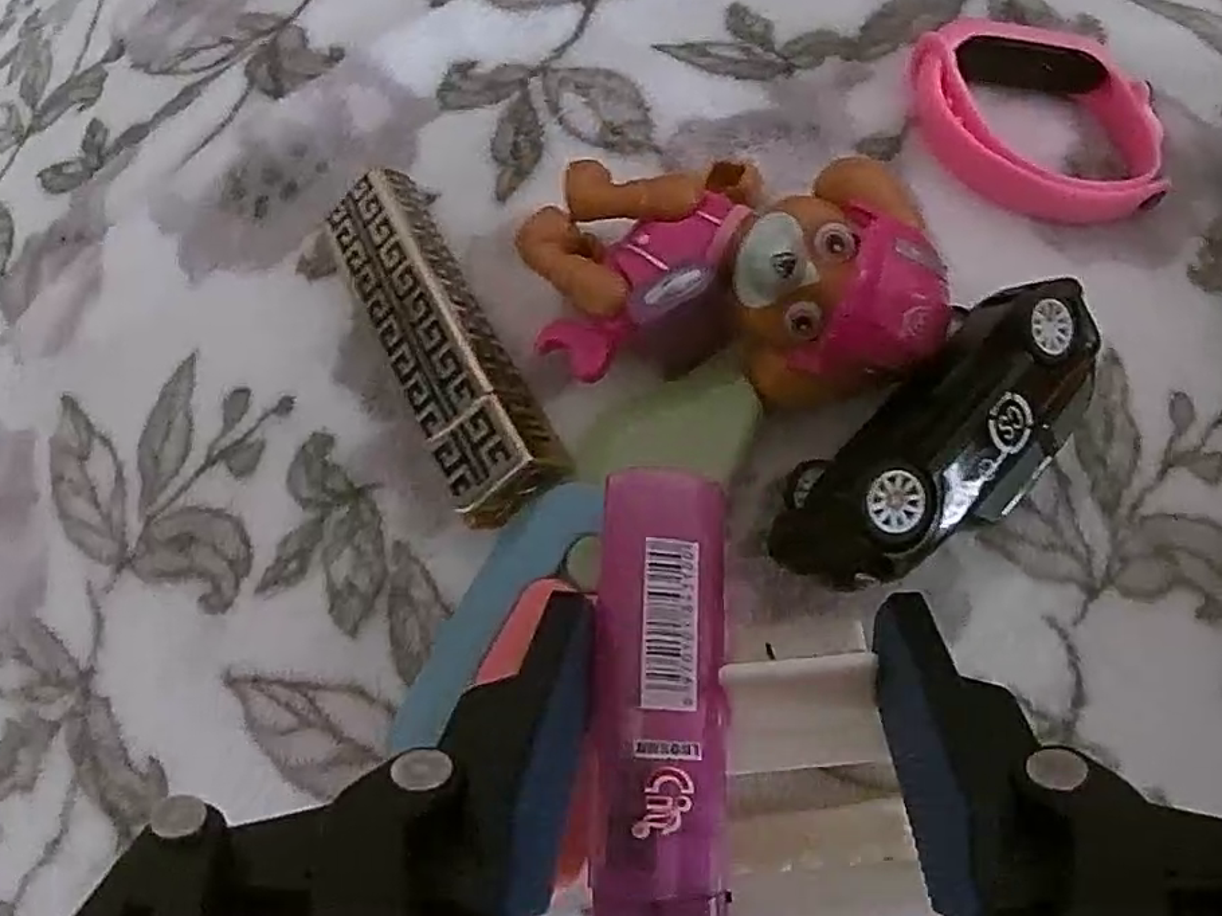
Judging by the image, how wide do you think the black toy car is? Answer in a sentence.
It's about 29 millimetres across.

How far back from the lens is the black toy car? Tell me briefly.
Roughly 131 millimetres.

